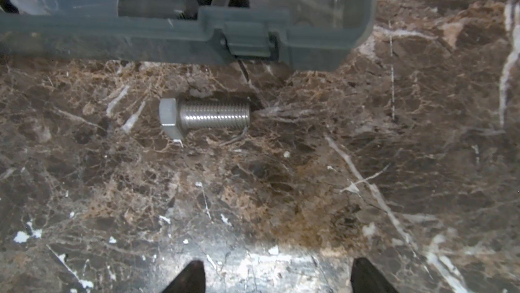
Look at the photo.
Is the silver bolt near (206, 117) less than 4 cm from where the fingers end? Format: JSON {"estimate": false}
